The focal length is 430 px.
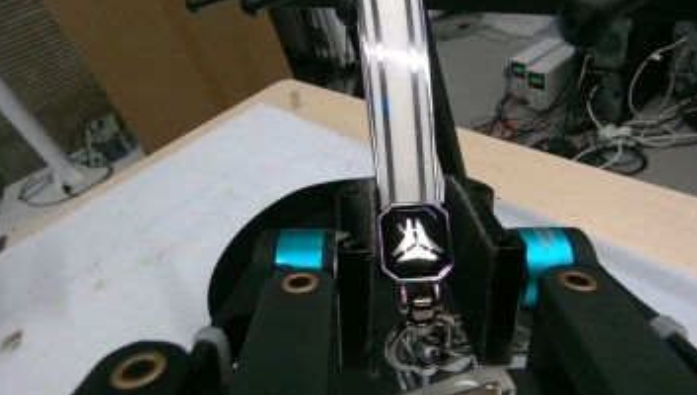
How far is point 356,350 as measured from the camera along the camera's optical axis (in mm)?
82

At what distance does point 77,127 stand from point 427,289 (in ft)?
9.38

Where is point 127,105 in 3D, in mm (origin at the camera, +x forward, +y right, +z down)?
(1905, -959, -400)

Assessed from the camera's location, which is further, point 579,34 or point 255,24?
point 255,24

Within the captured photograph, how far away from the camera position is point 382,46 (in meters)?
0.10

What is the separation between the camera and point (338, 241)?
0.268 ft

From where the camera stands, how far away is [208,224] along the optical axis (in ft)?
1.33

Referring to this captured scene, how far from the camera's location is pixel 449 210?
0.10 m

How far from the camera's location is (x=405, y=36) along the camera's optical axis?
0.10 meters

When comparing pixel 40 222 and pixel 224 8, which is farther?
pixel 224 8

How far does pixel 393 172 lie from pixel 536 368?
49mm

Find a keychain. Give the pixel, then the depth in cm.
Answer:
(397, 81), 9.7 cm

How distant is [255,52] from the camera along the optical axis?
2023 millimetres

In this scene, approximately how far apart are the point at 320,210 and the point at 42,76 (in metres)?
2.84

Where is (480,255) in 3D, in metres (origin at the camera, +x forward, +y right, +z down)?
(0.080, 0.025, 0.011)

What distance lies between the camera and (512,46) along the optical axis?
7.212ft

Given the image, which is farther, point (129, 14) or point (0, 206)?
point (0, 206)

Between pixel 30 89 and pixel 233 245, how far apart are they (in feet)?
9.34
